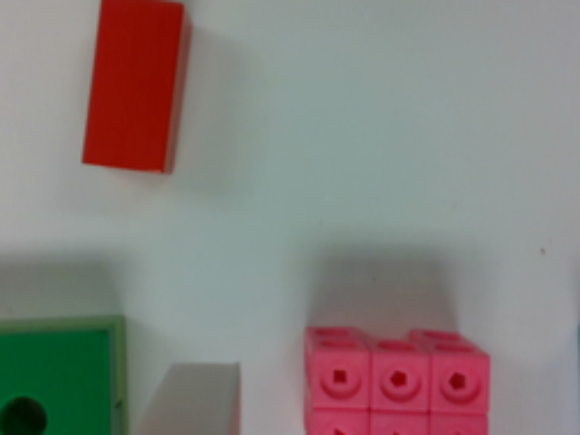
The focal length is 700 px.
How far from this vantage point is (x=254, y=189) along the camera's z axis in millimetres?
274

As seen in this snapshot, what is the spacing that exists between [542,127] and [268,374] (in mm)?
143

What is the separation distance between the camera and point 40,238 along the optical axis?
0.895 ft

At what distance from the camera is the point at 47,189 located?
0.272 m

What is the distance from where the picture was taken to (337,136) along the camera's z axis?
0.900 ft

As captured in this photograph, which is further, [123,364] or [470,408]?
[123,364]

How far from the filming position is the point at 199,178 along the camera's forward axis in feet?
0.898

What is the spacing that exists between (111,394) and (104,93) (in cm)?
10.6

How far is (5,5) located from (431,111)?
16.9 centimetres

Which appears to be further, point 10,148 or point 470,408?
point 10,148

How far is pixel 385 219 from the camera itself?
0.905 feet

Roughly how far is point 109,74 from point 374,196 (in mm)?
109

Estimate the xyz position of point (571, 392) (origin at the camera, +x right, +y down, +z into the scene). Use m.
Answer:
(0.109, 0.068, 0.280)

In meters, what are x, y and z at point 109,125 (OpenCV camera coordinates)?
(-0.063, -0.032, 0.244)

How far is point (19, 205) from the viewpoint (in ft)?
0.893

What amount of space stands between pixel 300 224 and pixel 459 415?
0.089 m

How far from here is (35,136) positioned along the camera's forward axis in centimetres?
27.1

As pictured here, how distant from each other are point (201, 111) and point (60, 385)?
11.2cm

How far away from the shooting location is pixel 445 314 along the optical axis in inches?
10.92

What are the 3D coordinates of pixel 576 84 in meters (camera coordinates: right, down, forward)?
(0.111, -0.052, 0.276)

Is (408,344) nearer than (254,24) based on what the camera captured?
Yes
